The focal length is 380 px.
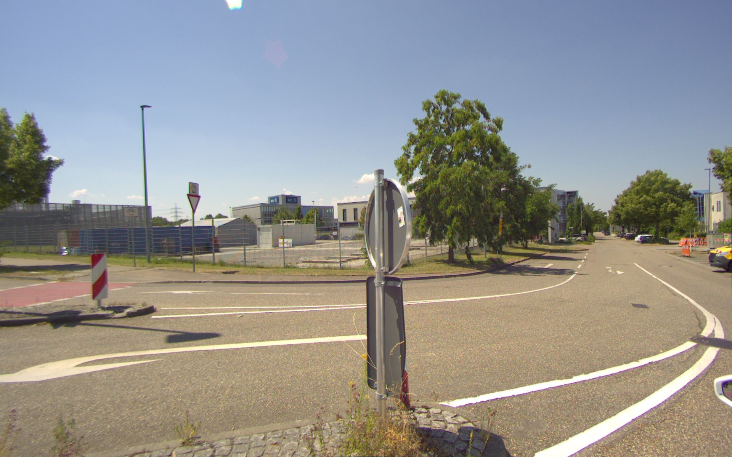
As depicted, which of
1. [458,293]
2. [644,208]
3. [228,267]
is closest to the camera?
[458,293]

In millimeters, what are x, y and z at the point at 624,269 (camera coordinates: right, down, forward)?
(12839, 1850, 18842)

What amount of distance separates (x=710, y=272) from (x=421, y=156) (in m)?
15.2

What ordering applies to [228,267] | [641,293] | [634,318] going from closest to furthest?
[634,318]
[641,293]
[228,267]

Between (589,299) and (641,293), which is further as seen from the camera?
(641,293)

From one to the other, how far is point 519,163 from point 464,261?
14.9m

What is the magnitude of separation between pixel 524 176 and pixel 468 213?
1539 cm

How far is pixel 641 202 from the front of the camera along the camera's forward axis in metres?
59.6

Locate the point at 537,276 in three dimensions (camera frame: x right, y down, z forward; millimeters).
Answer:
(6641, 1695, 14751)

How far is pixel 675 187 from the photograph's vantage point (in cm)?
5849

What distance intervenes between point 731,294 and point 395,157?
44.8 feet

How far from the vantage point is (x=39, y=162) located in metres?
17.1

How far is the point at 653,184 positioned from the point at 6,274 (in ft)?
244

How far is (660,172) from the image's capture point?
5929cm

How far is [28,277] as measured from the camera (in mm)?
12610

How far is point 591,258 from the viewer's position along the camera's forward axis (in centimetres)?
2639

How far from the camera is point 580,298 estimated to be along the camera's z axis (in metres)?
9.37

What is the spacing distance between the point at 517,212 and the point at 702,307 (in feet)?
71.4

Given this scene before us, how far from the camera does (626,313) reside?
24.4 ft

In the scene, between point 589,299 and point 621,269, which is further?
point 621,269

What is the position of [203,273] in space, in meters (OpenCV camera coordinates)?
(-5.64, 1.39, 12.83)

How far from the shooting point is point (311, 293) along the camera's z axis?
906 centimetres

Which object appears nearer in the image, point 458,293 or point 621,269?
point 458,293
